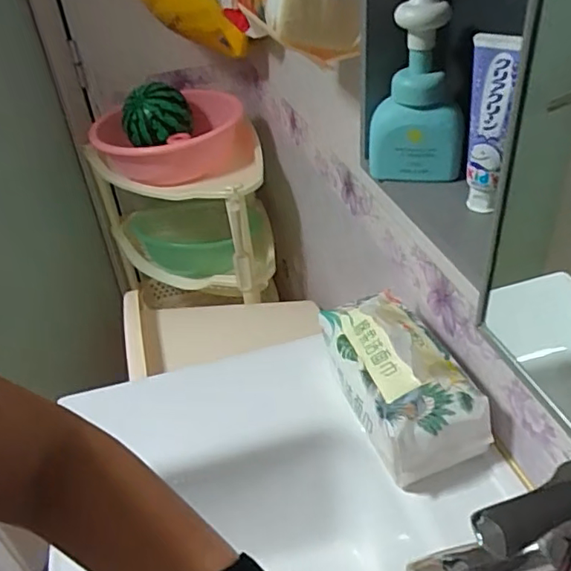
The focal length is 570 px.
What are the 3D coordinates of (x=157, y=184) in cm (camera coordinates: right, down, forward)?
(-26.5, -20.9, 117.8)

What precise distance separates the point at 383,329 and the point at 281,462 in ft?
0.657

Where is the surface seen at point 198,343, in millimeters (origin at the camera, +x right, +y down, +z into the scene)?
(-170, 112, 1099)

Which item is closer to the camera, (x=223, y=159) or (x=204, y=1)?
(x=204, y=1)

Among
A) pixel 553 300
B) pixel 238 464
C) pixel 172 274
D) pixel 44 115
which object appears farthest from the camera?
pixel 44 115

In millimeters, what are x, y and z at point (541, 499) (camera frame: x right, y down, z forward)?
(162, 135, 358)

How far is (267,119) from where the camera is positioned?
1296 millimetres

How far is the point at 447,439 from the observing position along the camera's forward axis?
550mm

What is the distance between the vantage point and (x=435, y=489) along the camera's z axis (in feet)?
1.921

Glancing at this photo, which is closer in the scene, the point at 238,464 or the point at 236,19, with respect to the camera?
the point at 238,464

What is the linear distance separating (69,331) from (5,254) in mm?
308

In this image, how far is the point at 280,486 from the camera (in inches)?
25.64

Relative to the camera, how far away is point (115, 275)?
1.559 meters

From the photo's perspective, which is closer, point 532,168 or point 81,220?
point 532,168

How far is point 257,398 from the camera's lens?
2.234 ft

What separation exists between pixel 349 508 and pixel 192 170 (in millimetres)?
737

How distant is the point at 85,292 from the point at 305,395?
3.662 ft

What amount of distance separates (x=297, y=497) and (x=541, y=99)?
0.831 metres

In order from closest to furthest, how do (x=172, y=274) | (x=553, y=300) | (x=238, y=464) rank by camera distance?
(x=238, y=464) → (x=553, y=300) → (x=172, y=274)

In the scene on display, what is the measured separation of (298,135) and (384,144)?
1.890 feet

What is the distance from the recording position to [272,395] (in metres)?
0.679

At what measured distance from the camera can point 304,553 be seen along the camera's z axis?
0.630 m

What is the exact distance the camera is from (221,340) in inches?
42.77
